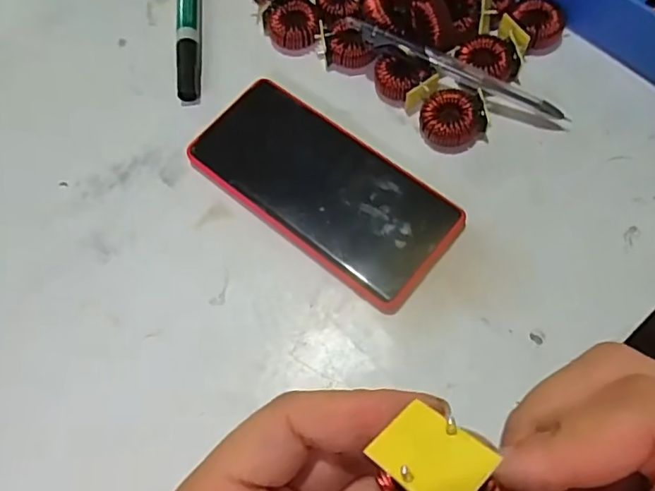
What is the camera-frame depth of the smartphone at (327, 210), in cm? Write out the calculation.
Edge pixels: (224, 111), (430, 270)
True size across the view ≈ 15.9 cm
Size in pixels = √((430 − 224)² + (270 − 111)²) = 260 px
Focal length ≈ 550 px
Depth = focal length × true size / size in pixels = 550 × 15.9 / 260 = 33.6 cm
